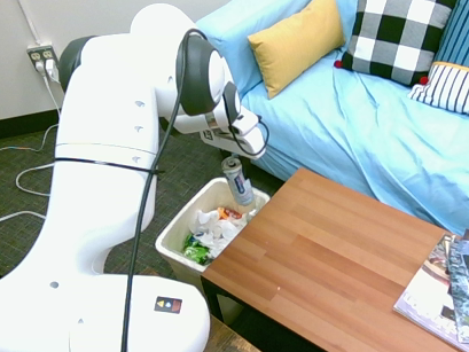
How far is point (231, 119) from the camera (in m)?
0.995
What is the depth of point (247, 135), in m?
1.096
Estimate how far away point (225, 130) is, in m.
1.106
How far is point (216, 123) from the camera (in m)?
0.996
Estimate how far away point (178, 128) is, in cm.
99.1
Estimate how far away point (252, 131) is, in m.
1.107
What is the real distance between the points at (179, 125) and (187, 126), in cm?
1.7
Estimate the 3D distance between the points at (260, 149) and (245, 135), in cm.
5.7
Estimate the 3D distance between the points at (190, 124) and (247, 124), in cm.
15.1
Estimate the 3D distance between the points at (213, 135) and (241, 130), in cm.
13.9
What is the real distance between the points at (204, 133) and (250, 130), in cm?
17.3
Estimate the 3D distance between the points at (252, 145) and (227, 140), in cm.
9.2
